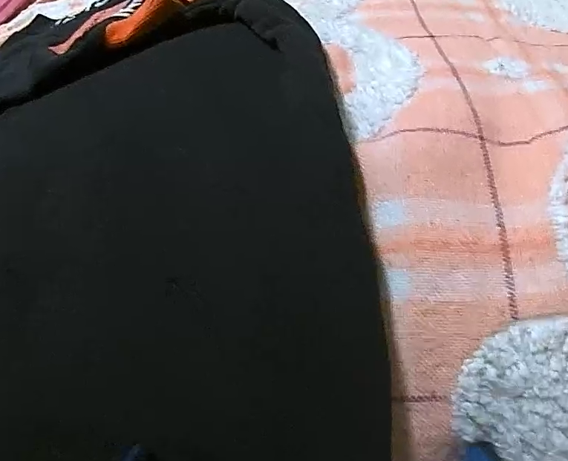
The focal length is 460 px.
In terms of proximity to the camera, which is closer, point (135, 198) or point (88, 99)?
point (135, 198)

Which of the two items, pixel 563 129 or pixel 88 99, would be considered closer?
pixel 563 129

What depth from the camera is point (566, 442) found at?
85mm

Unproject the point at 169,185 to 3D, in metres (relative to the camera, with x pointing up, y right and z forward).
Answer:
(0.015, -0.035, 0.140)

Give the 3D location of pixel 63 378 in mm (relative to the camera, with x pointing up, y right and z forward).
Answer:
(-38, -63, 113)

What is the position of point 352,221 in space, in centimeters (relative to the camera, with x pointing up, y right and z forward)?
(0.2, 1.7, 11.7)

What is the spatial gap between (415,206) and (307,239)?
30mm

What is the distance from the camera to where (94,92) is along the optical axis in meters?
0.215

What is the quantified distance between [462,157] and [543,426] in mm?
77

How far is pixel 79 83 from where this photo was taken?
0.234 meters

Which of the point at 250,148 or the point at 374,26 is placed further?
the point at 374,26

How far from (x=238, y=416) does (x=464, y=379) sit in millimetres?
54

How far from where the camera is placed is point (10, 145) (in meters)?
0.208

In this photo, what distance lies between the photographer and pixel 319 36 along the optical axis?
0.197m

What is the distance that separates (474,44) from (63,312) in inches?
7.28

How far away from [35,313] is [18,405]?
0.029 metres

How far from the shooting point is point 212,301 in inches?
4.50

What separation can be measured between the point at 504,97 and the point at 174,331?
129 mm

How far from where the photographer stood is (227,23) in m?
0.226

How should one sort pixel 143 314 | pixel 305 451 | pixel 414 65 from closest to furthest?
pixel 305 451
pixel 143 314
pixel 414 65

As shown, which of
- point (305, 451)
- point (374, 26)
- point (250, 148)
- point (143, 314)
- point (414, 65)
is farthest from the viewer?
point (374, 26)

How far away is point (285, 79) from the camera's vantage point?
159 millimetres

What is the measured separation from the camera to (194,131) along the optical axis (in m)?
0.155
